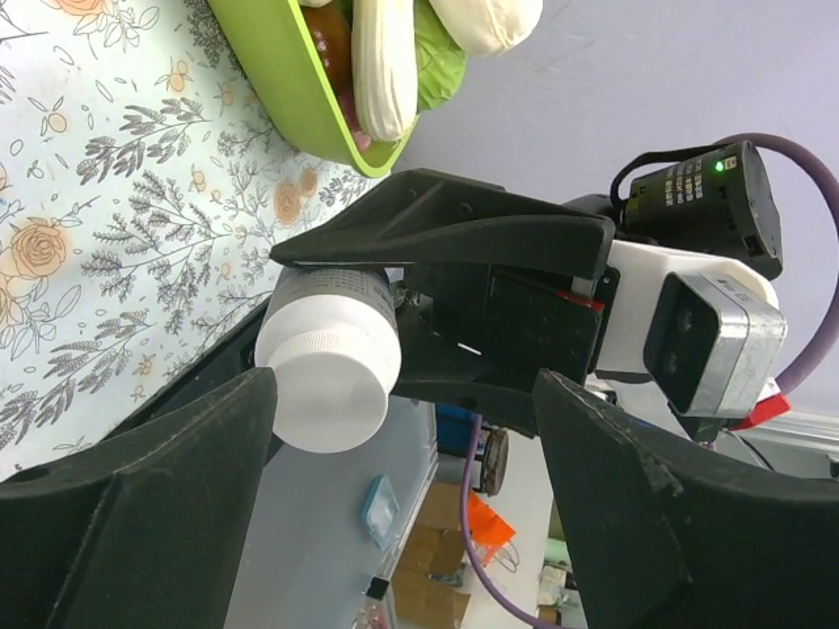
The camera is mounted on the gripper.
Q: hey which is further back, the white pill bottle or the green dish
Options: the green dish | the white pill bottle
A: the green dish
